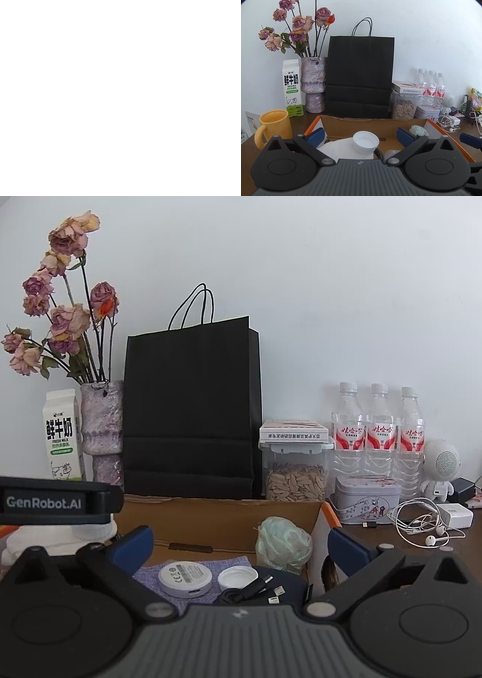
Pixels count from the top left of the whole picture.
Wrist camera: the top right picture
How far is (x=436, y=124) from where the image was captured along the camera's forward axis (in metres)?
0.261

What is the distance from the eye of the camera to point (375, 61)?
15.47 inches

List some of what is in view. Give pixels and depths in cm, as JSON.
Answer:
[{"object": "box", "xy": [373, 122], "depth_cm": 29.8}, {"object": "big cap", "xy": [366, 142], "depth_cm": 16.3}]

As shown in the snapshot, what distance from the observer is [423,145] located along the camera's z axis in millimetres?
74

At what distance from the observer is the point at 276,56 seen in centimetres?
50.3

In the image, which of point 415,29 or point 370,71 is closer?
point 370,71

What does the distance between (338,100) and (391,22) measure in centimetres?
44.9

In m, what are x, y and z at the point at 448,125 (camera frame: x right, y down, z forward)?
(0.388, 0.111, 0.376)

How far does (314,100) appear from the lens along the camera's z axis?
17.87 inches

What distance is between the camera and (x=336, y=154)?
152mm

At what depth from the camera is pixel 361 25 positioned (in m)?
0.442

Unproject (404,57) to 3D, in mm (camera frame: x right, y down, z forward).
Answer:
(209, -207, 483)

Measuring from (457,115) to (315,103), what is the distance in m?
0.765

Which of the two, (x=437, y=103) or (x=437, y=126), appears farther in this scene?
(x=437, y=103)

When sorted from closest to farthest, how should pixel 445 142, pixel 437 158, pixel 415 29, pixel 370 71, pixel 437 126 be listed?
1. pixel 437 158
2. pixel 445 142
3. pixel 437 126
4. pixel 370 71
5. pixel 415 29

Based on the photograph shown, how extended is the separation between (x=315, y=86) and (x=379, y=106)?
0.266 metres

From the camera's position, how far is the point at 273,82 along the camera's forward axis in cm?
54.8

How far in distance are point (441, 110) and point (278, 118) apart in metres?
0.734
